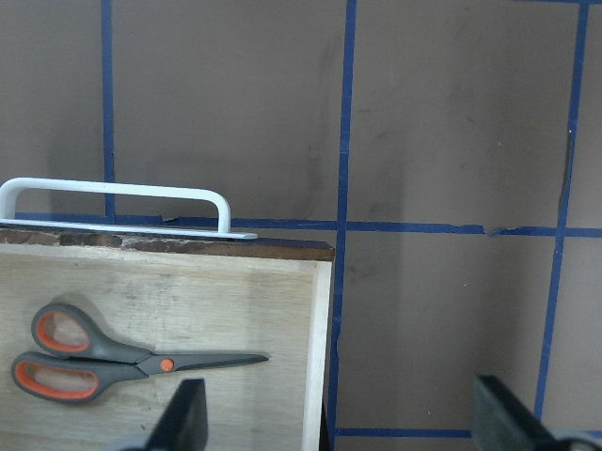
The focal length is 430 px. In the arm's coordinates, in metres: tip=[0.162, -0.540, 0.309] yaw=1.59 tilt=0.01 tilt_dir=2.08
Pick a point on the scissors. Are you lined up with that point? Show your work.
Scissors: at (92, 361)
Where the gripper would land: (318, 289)
Error right in the picture ≈ -0.180 m
Error up in the picture ≈ -0.063 m
Picture right, in the arm's axes = (cos(yaw), sin(yaw)) = (cos(1.59), sin(1.59)) = (-0.019, 1.000)
Picture up, in the arm's axes = (-sin(yaw), cos(yaw)) = (-1.000, -0.019)
Move = error right × picture right + error up × picture up = -0.180 × (-0.019, 1.000) + (-0.063) × (-1.000, -0.019) = (0.066, -0.179) m
Target = tip + move = (0.162, -0.540) + (0.066, -0.179) = (0.228, -0.719) m
Length of the move = √(0.066² + (-0.179)²) = 0.191 m
Lined up (within 0.02 m)? 0.191 ≥ 0.02, so no
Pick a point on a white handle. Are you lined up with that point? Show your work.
White handle: at (13, 187)
Where the gripper would land: (318, 289)
Error right in the picture ≈ -0.217 m
Error up in the picture ≈ 0.077 m
Picture right, in the arm's axes = (cos(yaw), sin(yaw)) = (cos(1.59), sin(1.59)) = (-0.019, 1.000)
Picture up, in the arm's axes = (-sin(yaw), cos(yaw)) = (-1.000, -0.019)
Move = error right × picture right + error up × picture up = -0.217 × (-0.019, 1.000) + 0.077 × (-1.000, -0.019) = (-0.073, -0.218) m
Target = tip + move = (0.162, -0.540) + (-0.073, -0.218) = (0.089, -0.758) m
Length of the move = √((-0.073)² + (-0.218)²) = 0.230 m
Lined up (within 0.02 m)? 0.230 ≥ 0.02, so no
